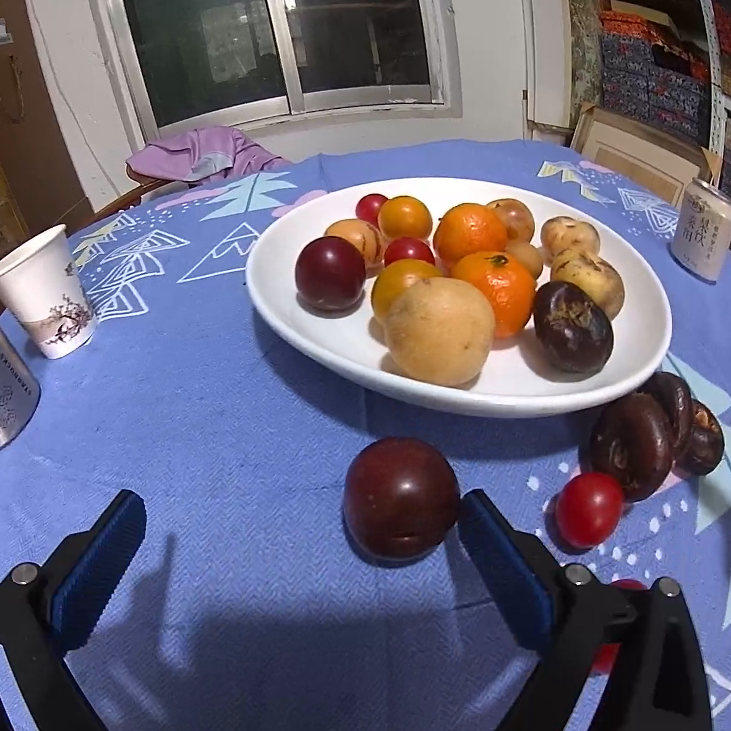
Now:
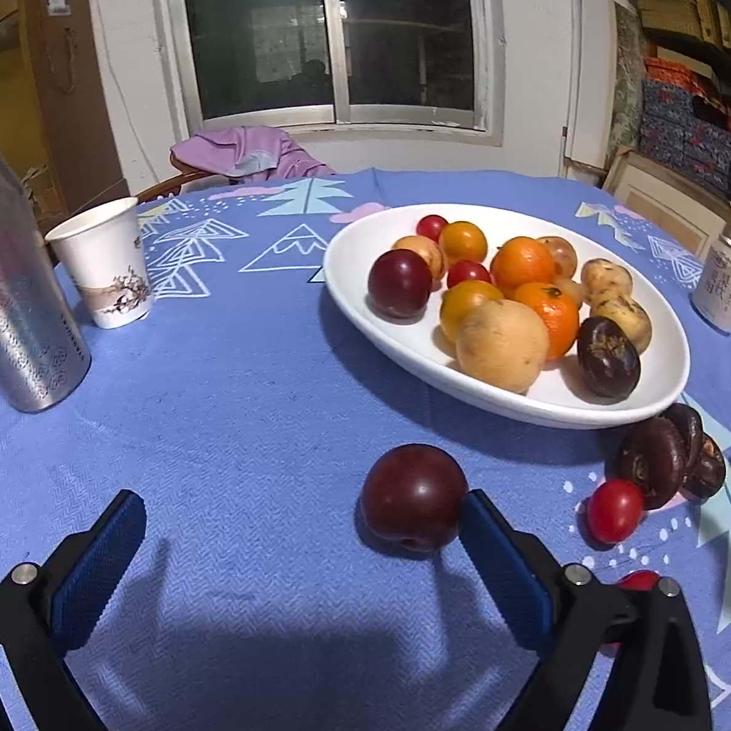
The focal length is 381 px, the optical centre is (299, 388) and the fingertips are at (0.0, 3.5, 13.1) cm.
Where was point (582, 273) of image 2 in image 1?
[541, 234]
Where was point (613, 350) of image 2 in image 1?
[576, 318]
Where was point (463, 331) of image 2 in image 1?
[389, 320]
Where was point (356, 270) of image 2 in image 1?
[287, 265]
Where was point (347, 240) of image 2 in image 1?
[277, 234]
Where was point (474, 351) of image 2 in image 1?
[402, 342]
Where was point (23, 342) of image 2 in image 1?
out of view
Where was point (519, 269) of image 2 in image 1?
[462, 240]
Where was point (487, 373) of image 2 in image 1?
[419, 366]
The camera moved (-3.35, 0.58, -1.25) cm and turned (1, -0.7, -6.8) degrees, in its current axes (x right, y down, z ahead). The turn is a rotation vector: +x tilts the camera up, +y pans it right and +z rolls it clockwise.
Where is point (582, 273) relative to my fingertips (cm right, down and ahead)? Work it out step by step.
Same point in image 1: (541, 234)
Lens distortion: too large to triangulate
Depth ≈ 21.9 cm
Right of the camera ≈ 21.3 cm
Down from the camera ≈ -8.7 cm
Offset = (right, down, depth) - fingertips = (21.3, -8.7, 21.9) - (0.0, 3.5, 13.1) = (21.3, -12.2, 8.8) cm
Between the fingers? no
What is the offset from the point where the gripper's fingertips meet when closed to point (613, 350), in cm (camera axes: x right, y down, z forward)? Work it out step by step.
Same point in image 1: (576, 318)
Lens distortion: too large to triangulate
Depth ≈ 14.4 cm
Right of the camera ≈ 15.9 cm
Down from the camera ≈ -1.9 cm
Offset = (right, down, depth) - fingertips = (15.9, -1.9, 14.4) - (0.0, 3.5, 13.1) = (15.9, -5.4, 1.3) cm
Between the fingers? no
